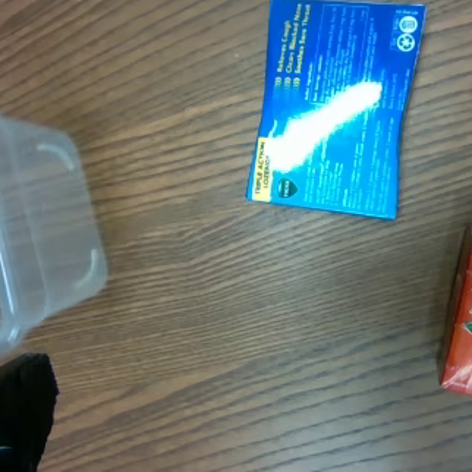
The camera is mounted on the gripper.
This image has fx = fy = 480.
- Taking x to grow rightward, would the offset dx = x_object - x_centre for the blue box at (342, 54) be positive or negative?
[a] positive
[b] negative
- [a] positive
- To push the blue box at (342, 54) off the nearer of the photo's left and right edges, which side of it do I poke, left or right?
[a] right
[b] left
- [b] left
